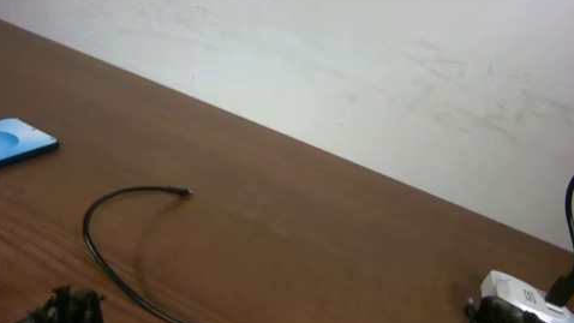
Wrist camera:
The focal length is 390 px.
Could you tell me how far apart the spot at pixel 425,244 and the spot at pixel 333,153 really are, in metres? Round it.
About 0.23 m
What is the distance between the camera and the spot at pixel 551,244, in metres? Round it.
About 0.59 m
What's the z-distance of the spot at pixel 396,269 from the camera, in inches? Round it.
About 17 in
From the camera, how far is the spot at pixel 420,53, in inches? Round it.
About 22 in
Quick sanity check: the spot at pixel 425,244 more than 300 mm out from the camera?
Yes
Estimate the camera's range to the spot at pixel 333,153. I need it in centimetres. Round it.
About 65 cm
